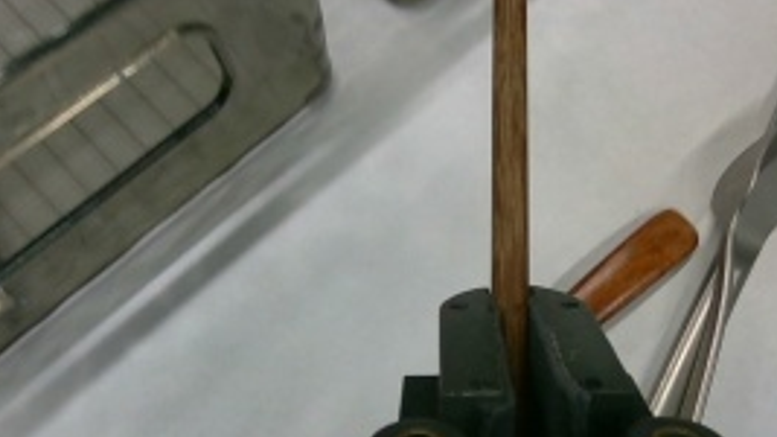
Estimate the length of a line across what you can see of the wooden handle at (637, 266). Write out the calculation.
Physical size ≈ 1.5 cm
Endpoints: (621, 246), (652, 284)
Size in pixels = √((652 - 621)² + (284 - 246)²) = 49 px
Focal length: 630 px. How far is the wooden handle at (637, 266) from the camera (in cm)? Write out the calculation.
Distance from the camera = focal length × physical size / size in pixels = 630 × 1.5 / 49 = 19.3 cm
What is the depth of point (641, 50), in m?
0.21
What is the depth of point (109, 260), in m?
0.18
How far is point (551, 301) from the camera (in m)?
0.10
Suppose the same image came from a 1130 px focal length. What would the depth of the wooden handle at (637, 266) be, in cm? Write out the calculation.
Distance from the camera = focal length × physical size / size in pixels = 1130 × 1.5 / 49 = 34.6 cm
